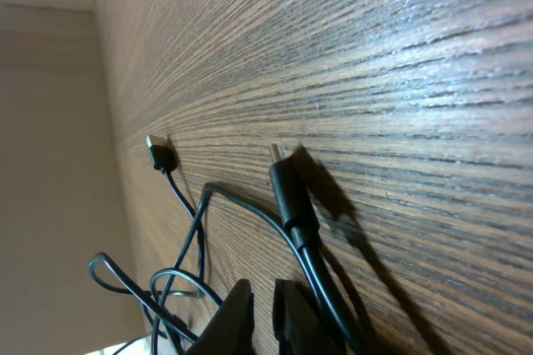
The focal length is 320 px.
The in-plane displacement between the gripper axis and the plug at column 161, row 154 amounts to 2.7 inches left and 0.0 inches up.
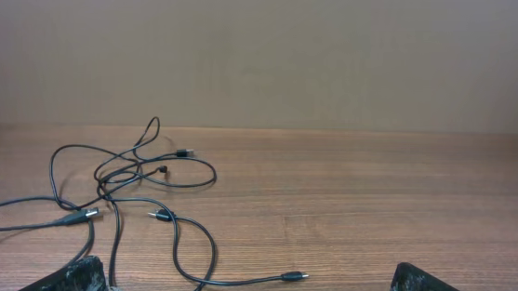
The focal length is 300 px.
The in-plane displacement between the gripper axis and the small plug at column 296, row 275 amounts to 1.7 inches right and 6.0 inches down.
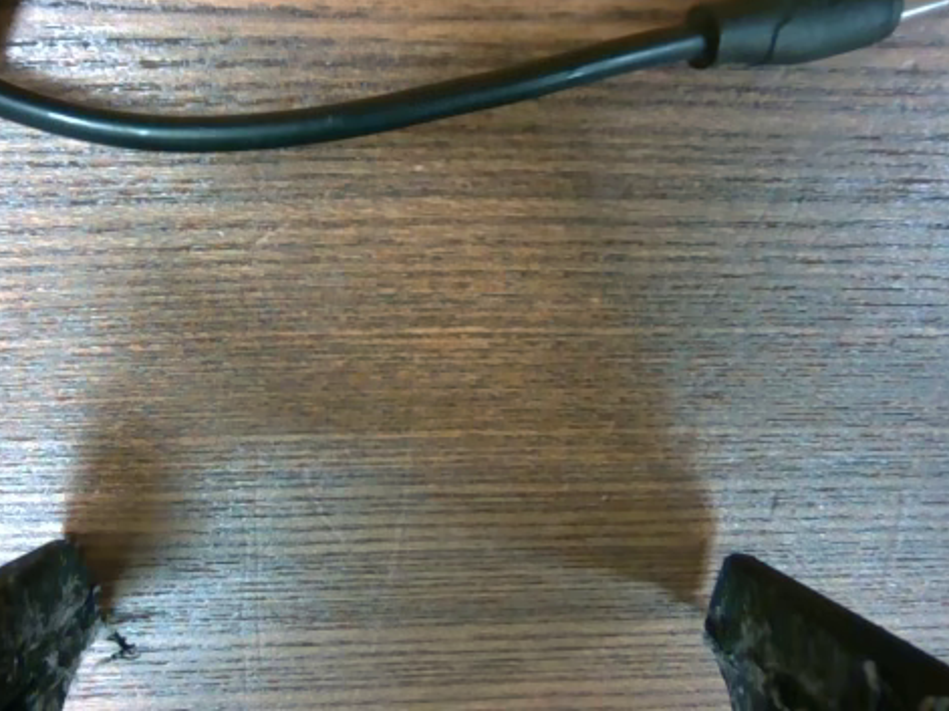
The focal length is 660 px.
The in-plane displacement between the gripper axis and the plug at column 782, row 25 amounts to 1.6 inches right and 2.9 inches up.
